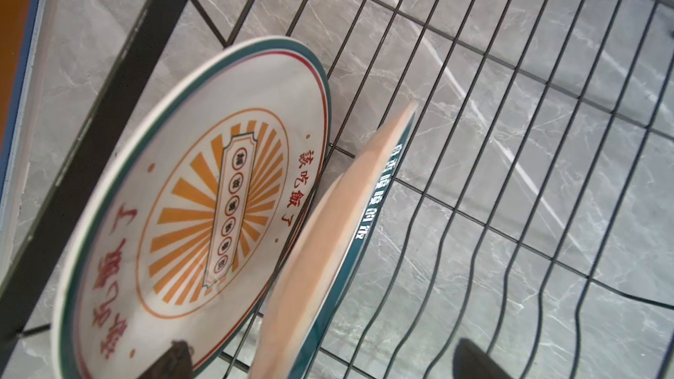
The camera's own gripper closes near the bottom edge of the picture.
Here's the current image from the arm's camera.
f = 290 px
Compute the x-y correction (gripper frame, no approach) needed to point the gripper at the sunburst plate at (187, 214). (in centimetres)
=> Move the gripper 5.7 centimetres to the left and 2.2 centimetres up.
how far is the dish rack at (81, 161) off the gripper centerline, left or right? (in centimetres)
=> Should be 8.0 centimetres to the left.
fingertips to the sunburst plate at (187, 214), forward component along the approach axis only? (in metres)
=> The sunburst plate at (187, 214): 0.048 metres.
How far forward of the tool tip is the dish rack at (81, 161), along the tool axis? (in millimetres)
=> About 31 millimetres, forward only.
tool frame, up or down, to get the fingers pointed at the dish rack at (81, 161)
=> To aim directly at the dish rack at (81, 161), the end effector must shift, in its own frame, up.
